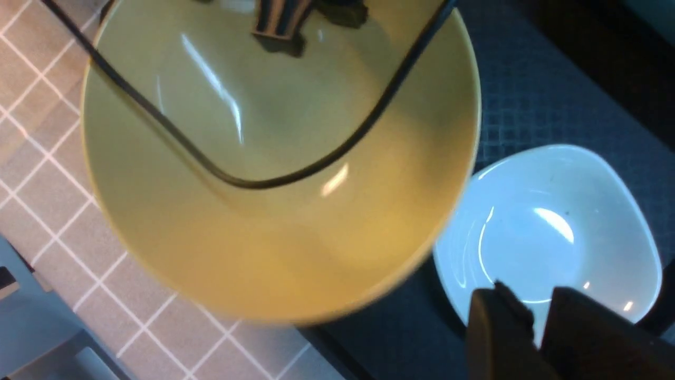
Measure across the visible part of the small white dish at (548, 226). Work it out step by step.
Actual size ≈ 12.8 cm
Edge pixels: (436, 271), (646, 220)
Apparent size = √((646 − 436)² + (271 − 220)²) = 216 px
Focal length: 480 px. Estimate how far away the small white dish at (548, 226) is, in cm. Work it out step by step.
Distance from the camera = focal length × actual size ÷ apparent size = 480 × 12.8 ÷ 216 = 28.4 cm
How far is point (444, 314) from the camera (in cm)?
33.0
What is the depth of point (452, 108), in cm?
26.7
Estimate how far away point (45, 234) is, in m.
0.36
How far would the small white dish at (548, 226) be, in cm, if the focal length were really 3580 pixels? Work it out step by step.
Distance from the camera = focal length × actual size ÷ apparent size = 3580 × 12.8 ÷ 216 = 212.1 cm
